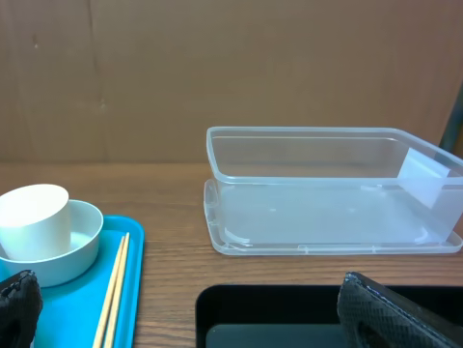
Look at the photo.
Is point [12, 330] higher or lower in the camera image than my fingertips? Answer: In the camera image, point [12, 330] appears lower than the fingertips.
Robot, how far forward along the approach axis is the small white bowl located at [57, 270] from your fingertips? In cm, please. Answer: 17.7 cm in the pointing direction.
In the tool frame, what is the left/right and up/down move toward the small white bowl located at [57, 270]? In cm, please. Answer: Move the gripper 13.6 cm to the left and 15.3 cm down.
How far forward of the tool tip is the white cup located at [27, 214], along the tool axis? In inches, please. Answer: 7.7 in forward.
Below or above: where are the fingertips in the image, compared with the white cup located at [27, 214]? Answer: The fingertips appear below the white cup located at [27, 214] in the image.
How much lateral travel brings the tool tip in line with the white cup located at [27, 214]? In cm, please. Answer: Approximately 16.3 cm to the left.
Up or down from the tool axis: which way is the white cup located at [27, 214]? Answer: For pointing at the white cup located at [27, 214], the required vertical shift in the tool frame is down.
